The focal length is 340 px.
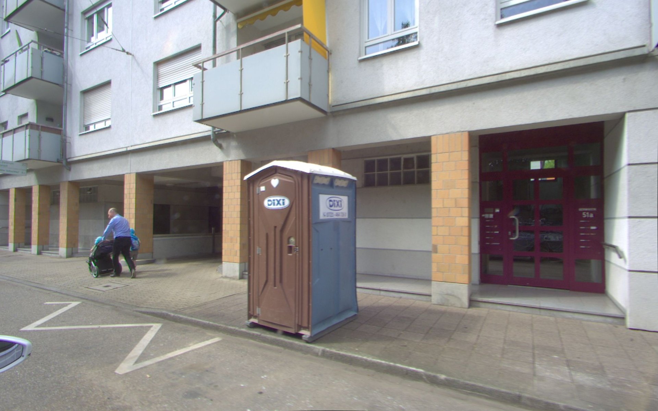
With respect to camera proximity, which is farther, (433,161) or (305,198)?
(433,161)

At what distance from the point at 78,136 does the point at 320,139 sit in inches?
419

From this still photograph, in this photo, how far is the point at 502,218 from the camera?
6.66 meters

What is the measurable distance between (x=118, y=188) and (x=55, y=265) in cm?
441

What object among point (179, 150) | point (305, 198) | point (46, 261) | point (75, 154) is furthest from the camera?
point (75, 154)

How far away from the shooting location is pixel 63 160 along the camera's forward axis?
42.1ft

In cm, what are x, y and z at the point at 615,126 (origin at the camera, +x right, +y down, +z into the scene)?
(448, -129, 527)

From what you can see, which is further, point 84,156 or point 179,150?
point 84,156

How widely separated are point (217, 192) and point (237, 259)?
10.7 meters

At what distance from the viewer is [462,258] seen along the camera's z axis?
18.2 feet

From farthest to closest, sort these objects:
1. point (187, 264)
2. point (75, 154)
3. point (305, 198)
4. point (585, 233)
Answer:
1. point (75, 154)
2. point (187, 264)
3. point (585, 233)
4. point (305, 198)

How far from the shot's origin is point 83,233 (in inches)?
582

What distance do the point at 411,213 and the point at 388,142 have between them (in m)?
1.76

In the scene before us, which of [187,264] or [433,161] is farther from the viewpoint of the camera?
[187,264]

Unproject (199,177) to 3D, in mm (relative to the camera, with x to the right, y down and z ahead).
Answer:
(-4828, -1210, 12474)

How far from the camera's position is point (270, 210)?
4396mm

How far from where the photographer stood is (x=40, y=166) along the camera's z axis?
13.9m

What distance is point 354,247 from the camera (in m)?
5.02

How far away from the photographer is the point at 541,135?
6336 millimetres

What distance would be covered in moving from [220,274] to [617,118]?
8403 millimetres

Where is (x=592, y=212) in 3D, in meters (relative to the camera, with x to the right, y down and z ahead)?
(4.64, 0.02, 5.94)

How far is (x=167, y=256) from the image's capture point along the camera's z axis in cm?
1137

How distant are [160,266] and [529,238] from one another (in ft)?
34.8
